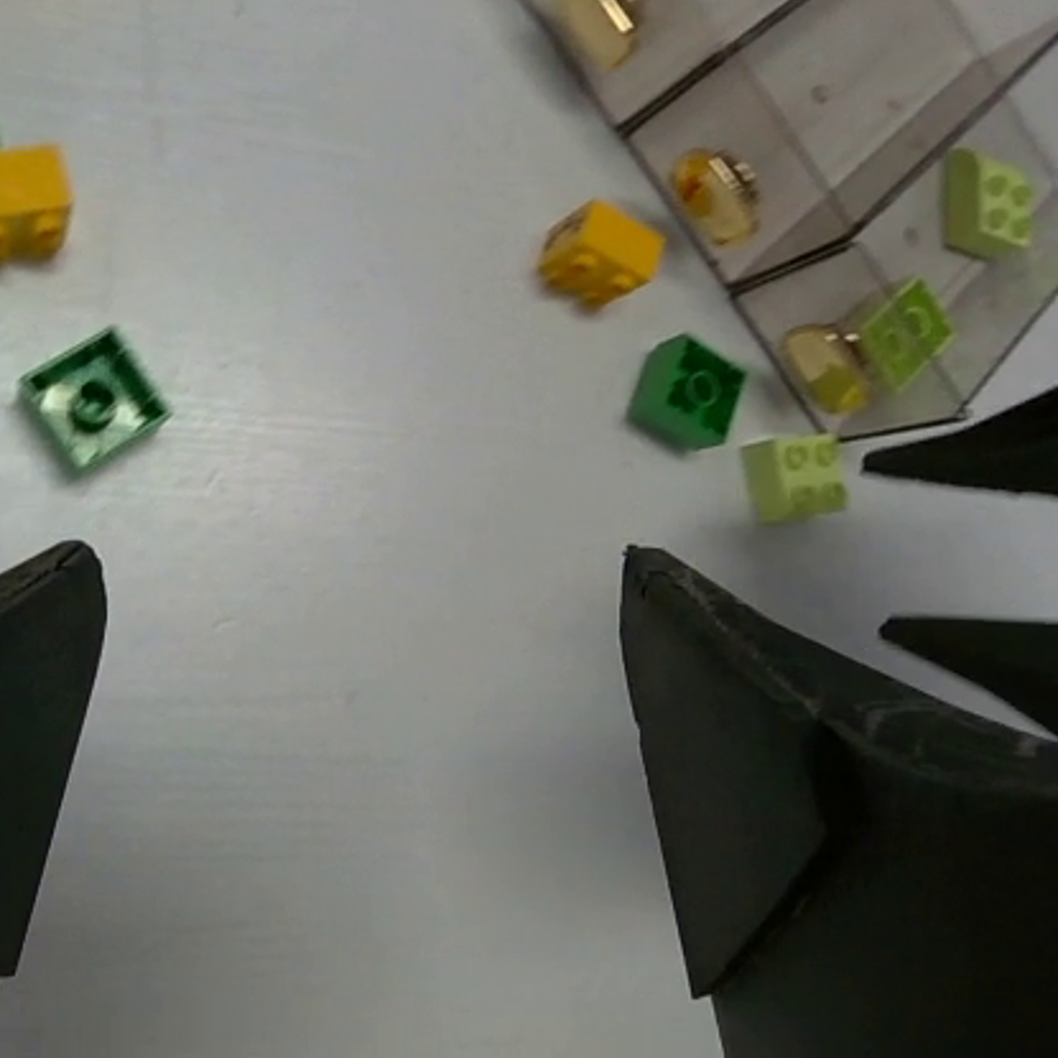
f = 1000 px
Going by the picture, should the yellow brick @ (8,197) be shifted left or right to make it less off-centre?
Right
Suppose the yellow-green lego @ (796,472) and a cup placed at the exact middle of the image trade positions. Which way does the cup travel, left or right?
Right
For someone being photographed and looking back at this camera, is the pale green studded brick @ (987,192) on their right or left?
Left
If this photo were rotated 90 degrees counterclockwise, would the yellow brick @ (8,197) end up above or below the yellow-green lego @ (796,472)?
Below
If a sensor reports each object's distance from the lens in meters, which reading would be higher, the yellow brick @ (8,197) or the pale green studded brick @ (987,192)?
The pale green studded brick
